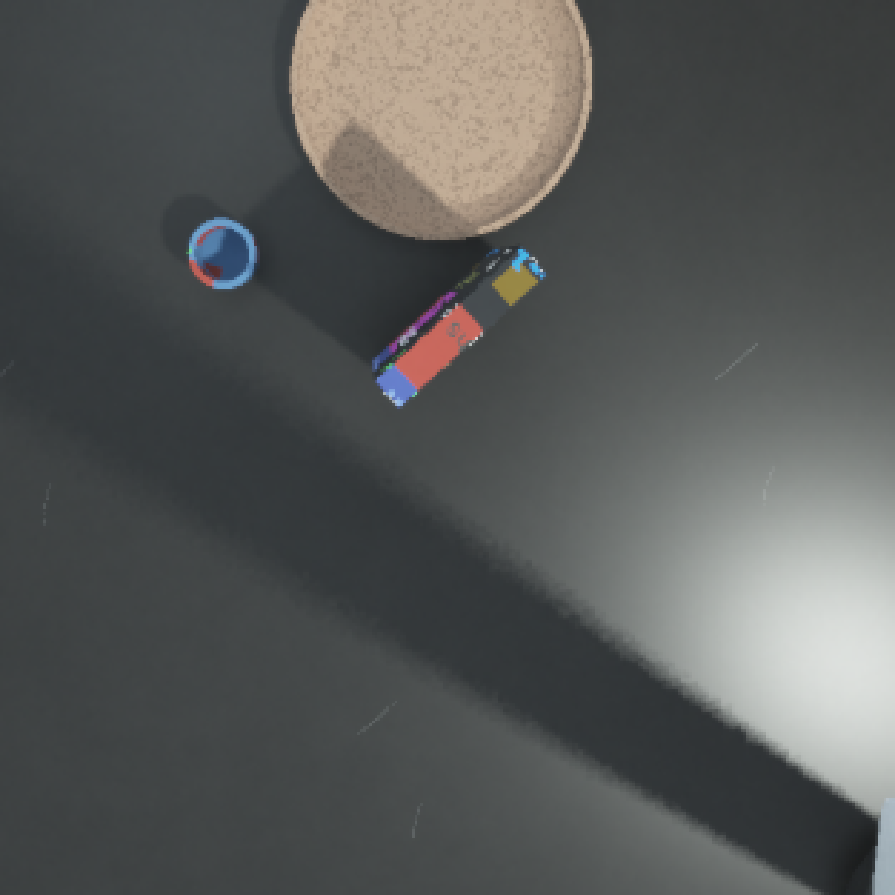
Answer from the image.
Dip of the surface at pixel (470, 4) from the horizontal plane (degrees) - 0°
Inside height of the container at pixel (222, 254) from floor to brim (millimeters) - 19 millimeters
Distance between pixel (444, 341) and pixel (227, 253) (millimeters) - 141 millimeters
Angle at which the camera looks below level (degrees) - 80°
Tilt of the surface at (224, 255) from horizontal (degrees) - 1°
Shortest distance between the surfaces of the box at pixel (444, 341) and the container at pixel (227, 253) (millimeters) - 67 millimeters
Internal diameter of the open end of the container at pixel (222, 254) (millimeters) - 24 millimeters
